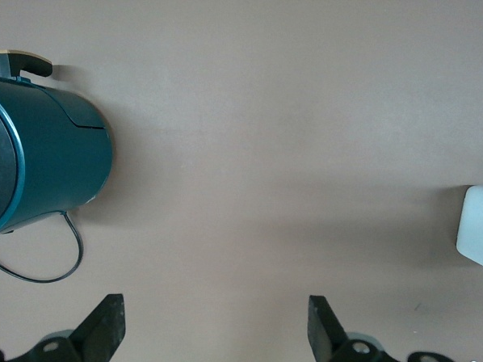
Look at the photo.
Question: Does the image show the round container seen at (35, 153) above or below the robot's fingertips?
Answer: In the image, the round container seen at (35, 153) is above the robot's fingertips.

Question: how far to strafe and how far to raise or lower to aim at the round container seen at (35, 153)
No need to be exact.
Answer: To line the gripper up with the round container seen at (35, 153), it should move 10 inches to the left and 4 inches up.

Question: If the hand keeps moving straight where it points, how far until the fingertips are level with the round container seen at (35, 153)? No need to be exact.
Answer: Ignoring sideways offset, the round container seen at (35, 153) is ahead of the fingertips along the gripper's pointing direction by 9 inches.

